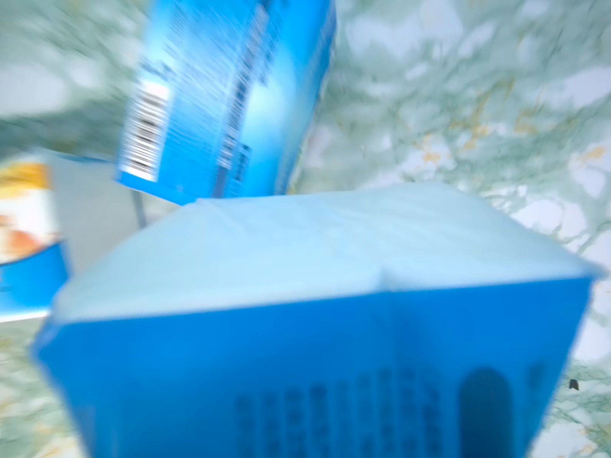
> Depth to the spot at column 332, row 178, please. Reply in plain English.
Looking through the camera, the spot at column 332, row 178 is about 20.3 centimetres away.
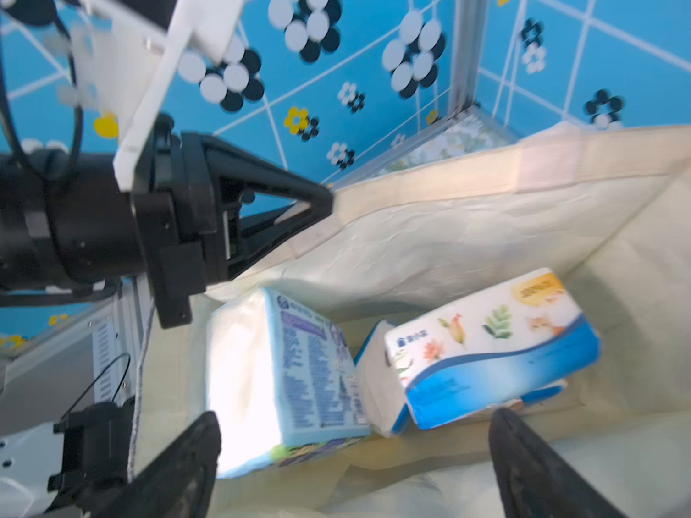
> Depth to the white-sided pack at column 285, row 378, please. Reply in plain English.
Looking through the camera, the white-sided pack at column 285, row 378 is about 19.6 centimetres away.
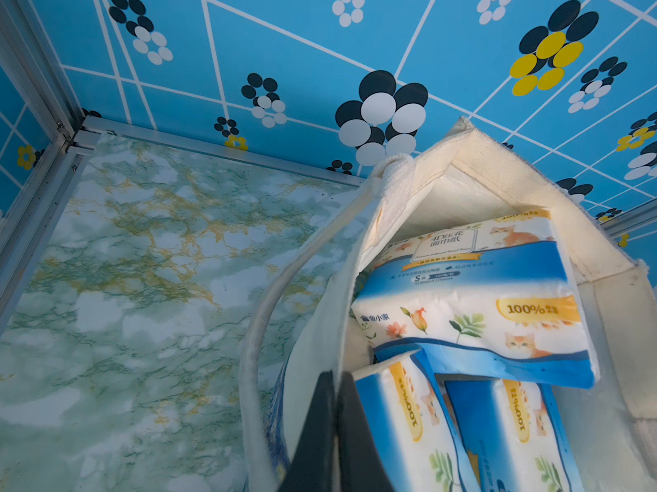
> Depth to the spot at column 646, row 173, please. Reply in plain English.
Looking through the camera, the spot at column 646, row 173 is about 58.4 centimetres away.
